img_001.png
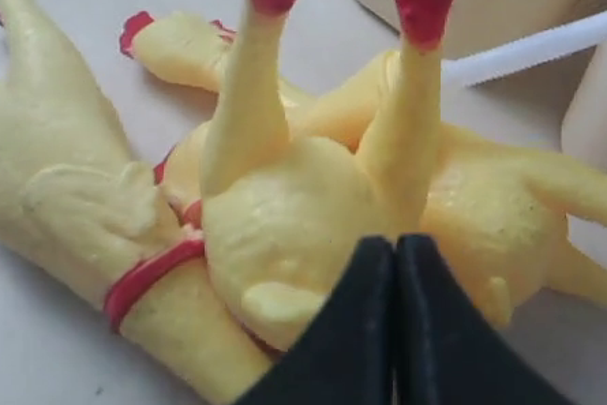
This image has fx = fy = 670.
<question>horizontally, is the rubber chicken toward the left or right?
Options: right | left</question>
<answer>left</answer>
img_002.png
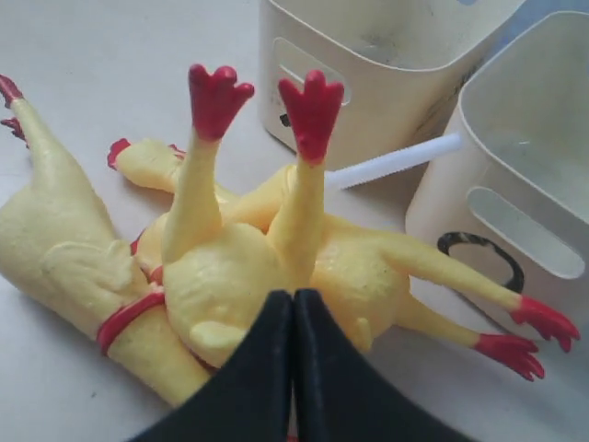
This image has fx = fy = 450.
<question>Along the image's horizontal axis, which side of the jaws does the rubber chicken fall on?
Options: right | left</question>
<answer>left</answer>
